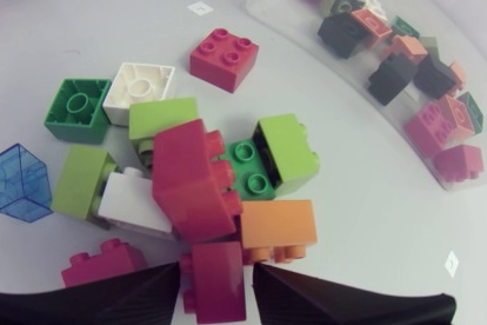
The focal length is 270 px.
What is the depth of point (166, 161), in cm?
8.4
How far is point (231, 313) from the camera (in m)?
0.09
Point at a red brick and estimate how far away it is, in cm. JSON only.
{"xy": [221, 57], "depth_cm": 14.1}
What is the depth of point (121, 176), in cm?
10.4
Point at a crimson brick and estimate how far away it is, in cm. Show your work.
Position in the image: (217, 283)
Edges: (192, 284), (243, 281)
Apparent size = √((243 - 192)² + (284 - 281)²) = 51 px
True size ≈ 1.8 cm
Depth = focal length × true size / apparent size = 270 × 1.8 / 51 = 9.5 cm
